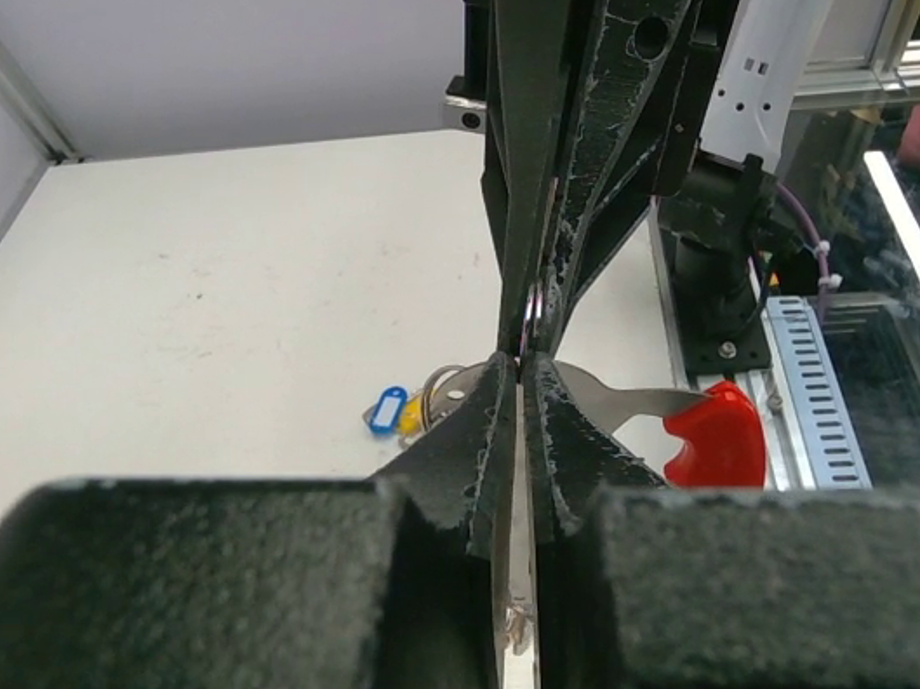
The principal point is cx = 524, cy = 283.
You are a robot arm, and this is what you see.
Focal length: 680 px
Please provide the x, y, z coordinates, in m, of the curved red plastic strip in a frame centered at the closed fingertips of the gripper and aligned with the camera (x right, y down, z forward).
(0.049, 0.024, 0.019)

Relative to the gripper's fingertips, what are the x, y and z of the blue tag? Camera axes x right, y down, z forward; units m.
(-0.108, 0.078, 0.414)

